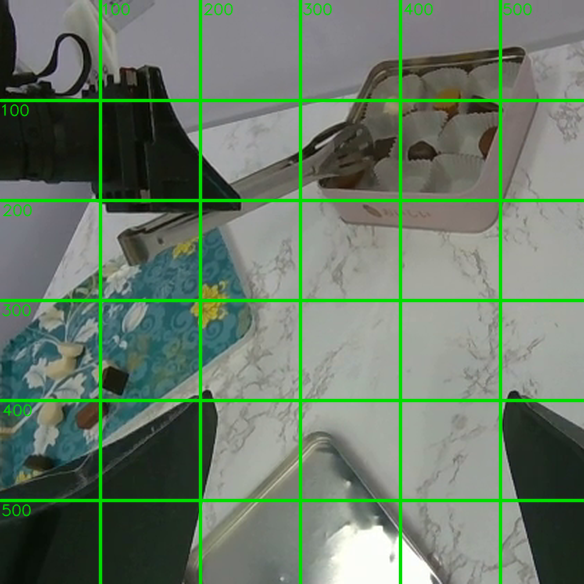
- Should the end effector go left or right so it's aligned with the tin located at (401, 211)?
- Right.
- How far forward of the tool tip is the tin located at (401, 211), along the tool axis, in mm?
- 353 millimeters.
